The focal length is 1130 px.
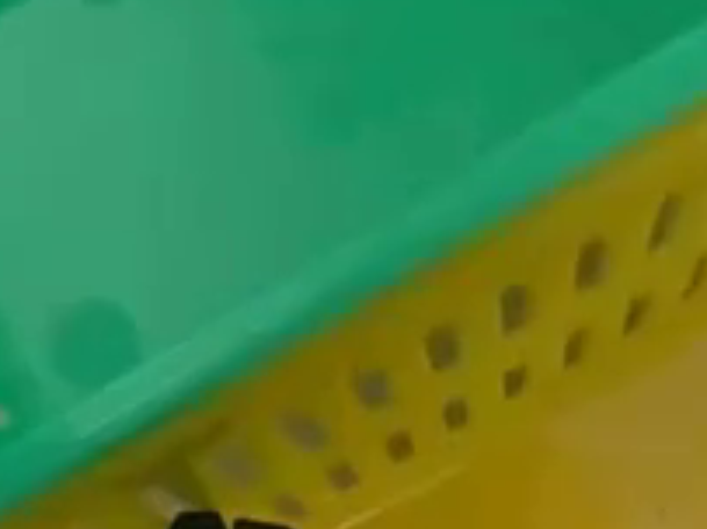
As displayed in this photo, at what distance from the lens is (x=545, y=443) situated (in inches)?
5.56

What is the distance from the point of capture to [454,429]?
134mm

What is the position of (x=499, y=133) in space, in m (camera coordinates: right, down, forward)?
(0.017, -0.016, 0.150)

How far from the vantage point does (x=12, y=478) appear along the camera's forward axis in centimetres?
8.5

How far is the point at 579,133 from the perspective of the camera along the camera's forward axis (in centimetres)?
8.6

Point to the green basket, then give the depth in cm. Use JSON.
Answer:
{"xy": [172, 113], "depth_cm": 15.5}

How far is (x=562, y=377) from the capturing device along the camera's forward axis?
14.0 cm

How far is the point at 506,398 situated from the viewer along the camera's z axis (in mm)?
135

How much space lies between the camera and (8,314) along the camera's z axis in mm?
150

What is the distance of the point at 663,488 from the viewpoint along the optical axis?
139mm

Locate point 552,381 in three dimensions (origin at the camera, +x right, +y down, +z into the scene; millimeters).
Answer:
(22, 14, 138)

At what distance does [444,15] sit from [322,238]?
33 mm
